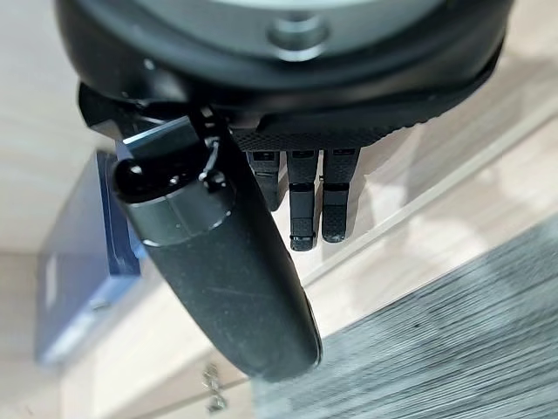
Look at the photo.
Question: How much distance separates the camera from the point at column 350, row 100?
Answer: 5.3 centimetres

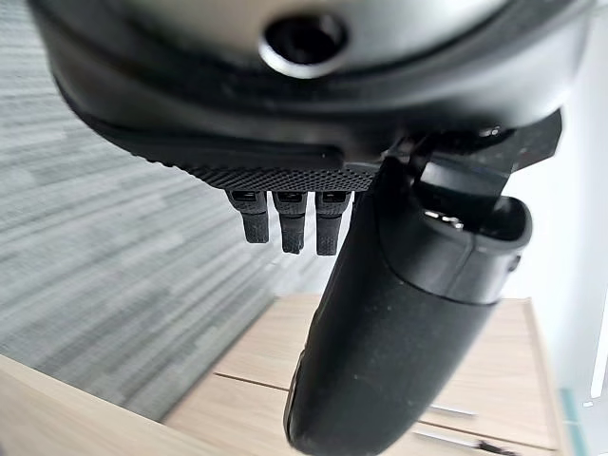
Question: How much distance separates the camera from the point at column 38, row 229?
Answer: 56.8 centimetres

